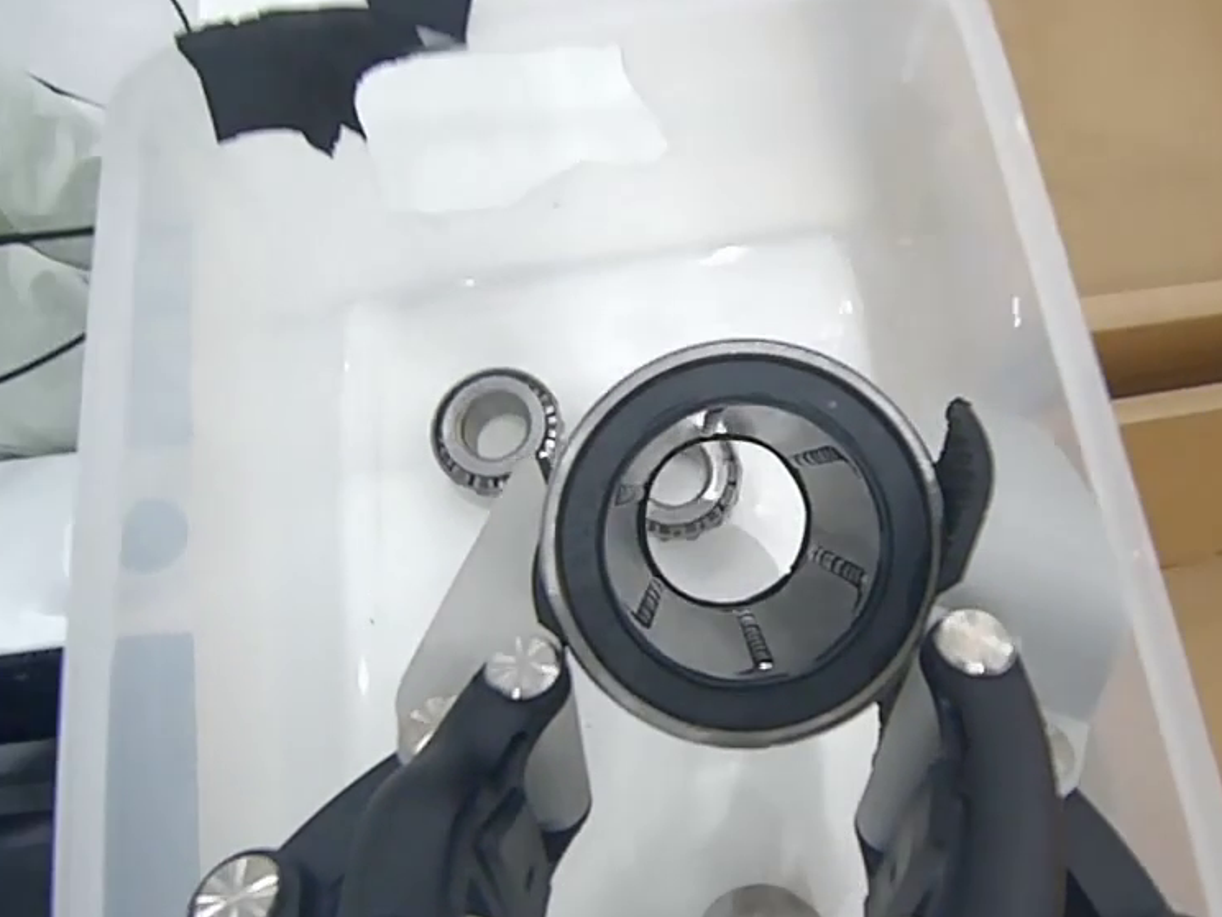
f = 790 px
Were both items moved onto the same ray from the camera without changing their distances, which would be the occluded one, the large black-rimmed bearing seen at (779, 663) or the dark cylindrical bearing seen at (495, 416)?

the dark cylindrical bearing

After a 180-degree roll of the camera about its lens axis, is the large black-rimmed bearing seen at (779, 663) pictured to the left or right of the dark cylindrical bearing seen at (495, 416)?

left

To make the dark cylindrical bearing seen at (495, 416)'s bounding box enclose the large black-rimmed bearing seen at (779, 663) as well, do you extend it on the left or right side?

right

